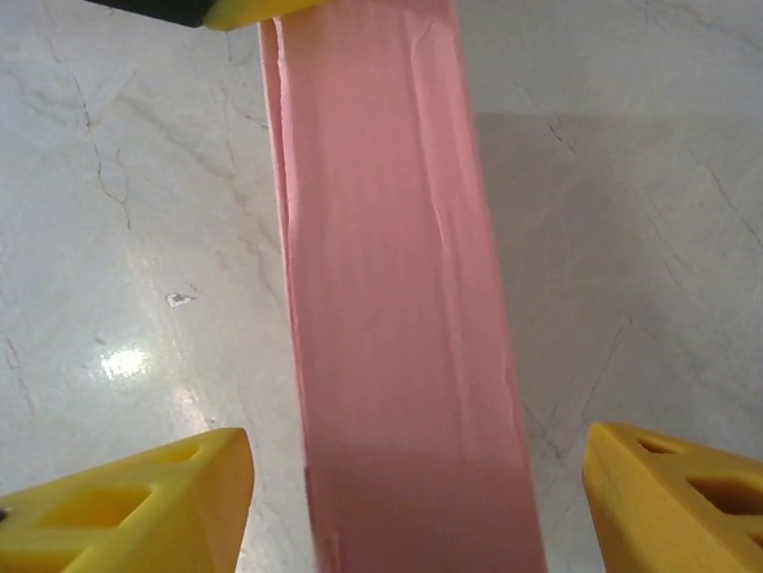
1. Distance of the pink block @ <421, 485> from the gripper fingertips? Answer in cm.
0.5 cm
